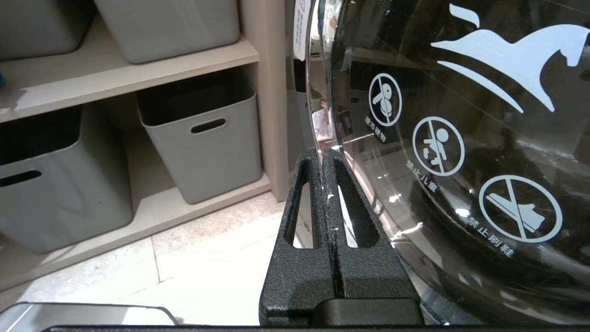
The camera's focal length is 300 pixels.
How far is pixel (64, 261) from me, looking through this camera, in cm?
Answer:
about 73.6 cm
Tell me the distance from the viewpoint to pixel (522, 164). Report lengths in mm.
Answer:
about 200 mm
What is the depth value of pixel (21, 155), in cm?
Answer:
about 75.2 cm
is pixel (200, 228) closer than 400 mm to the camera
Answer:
no
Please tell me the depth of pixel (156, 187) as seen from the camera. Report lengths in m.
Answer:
about 0.874 m
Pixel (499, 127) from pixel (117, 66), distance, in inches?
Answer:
about 24.5 in
